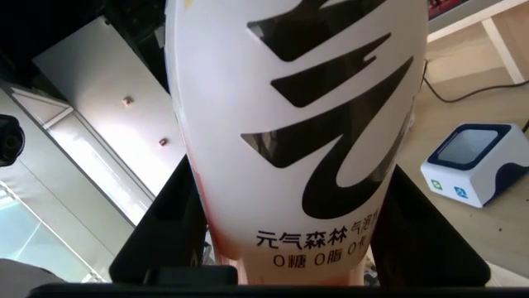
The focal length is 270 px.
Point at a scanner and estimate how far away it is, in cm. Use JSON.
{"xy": [474, 175], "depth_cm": 33.5}
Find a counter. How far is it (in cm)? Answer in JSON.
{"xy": [496, 116], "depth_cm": 52.3}
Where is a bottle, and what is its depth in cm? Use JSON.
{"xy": [288, 98], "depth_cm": 5.4}
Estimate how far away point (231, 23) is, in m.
0.051
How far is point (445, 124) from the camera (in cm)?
61.7
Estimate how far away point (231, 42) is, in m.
0.051
